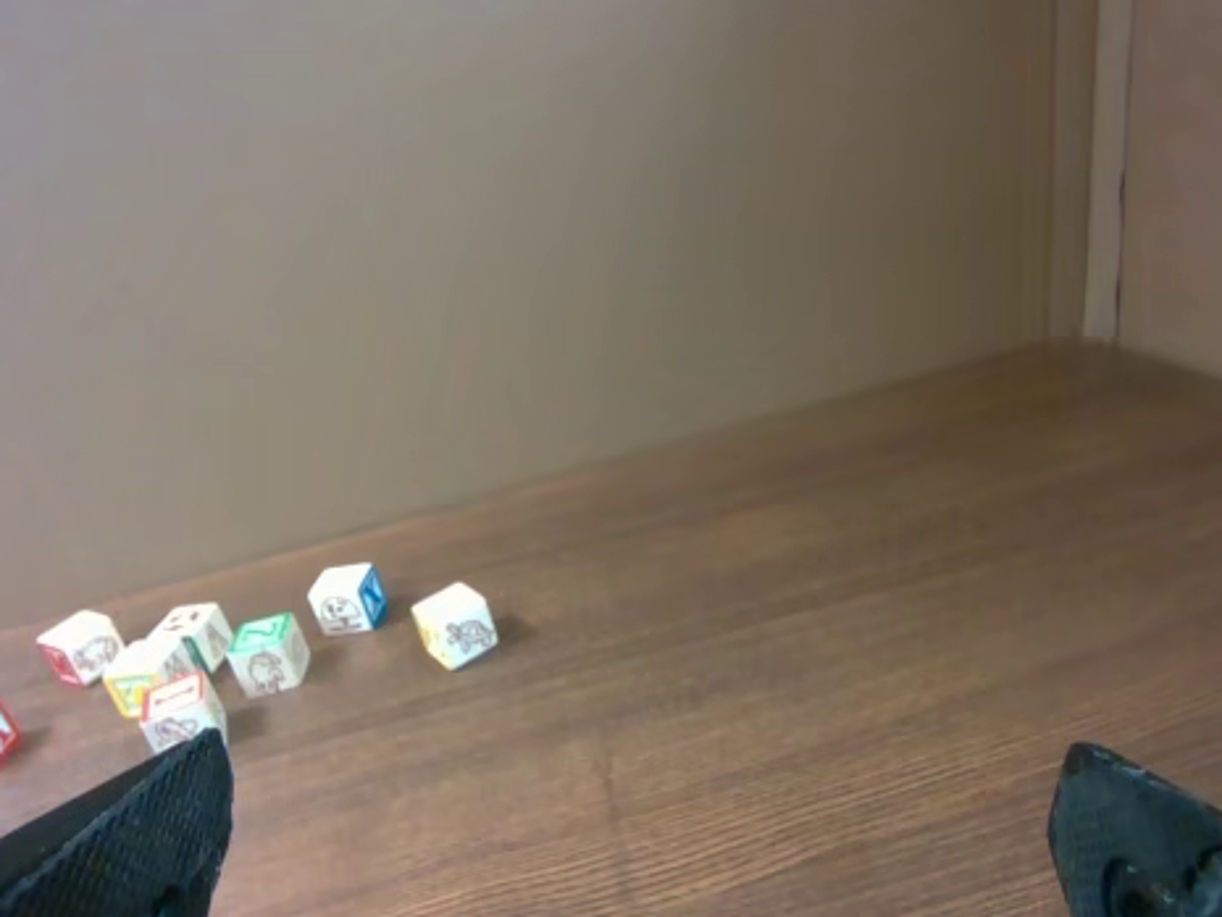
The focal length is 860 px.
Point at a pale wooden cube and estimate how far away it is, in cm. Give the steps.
Location: (80, 645)
Endpoints: (66, 619), (99, 675)
Size in pixels = √((99 - 66)² + (675 - 619)²) = 65 px
Real size ≈ 4.0 cm
Distance = focal length · real size / size in pixels = 860 · 4.0 / 65 = 52.9 cm
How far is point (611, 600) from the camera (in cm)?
47.8
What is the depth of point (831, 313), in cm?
65.3
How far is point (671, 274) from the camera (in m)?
0.61
